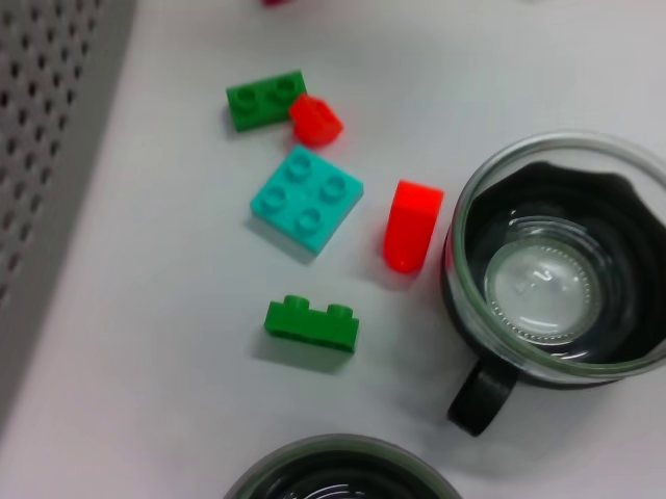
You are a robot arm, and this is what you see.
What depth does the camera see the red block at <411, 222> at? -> 21.4 centimeters
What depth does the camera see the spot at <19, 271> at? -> 20.5 centimeters
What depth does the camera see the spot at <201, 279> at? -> 23.9 centimeters
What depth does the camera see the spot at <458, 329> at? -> 21.9 centimeters
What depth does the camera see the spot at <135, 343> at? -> 23.3 centimeters
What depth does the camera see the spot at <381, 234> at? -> 24.0 centimeters
